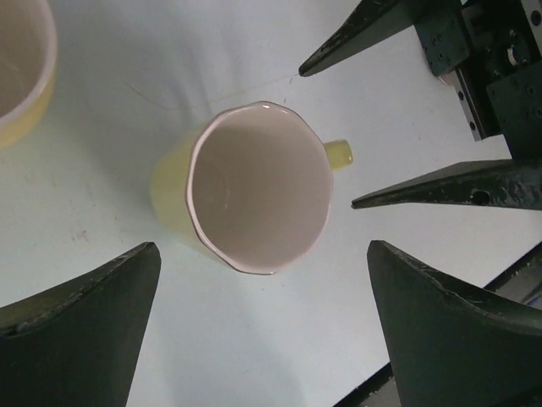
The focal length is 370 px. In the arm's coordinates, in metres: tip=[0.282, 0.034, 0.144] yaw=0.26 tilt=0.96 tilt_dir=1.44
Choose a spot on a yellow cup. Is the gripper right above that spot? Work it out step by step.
Yellow cup: pixel (241, 182)
Going straight down, the gripper lands at: (177, 228)
Error right in the image: about 0.041 m
Error up in the image: about 0.033 m
Image right, in the arm's axes = (cos(yaw), sin(yaw)) = (cos(0.26), sin(0.26)) = (0.966, 0.257)
Image up, in the arm's axes = (-sin(yaw), cos(yaw)) = (-0.257, 0.966)
Move = error right * image right + error up * image up = 0.041 * (0.966, 0.257) + 0.033 * (-0.257, 0.966) = (0.031, 0.042) m
Goal = tip + move = (0.282, 0.034) + (0.031, 0.042) = (0.313, 0.076) m
Distance to move = sqrt(0.031^2 + 0.042^2) = 0.052 m
Lined up (within 0.02 m)? 0.052 >= 0.02, so no
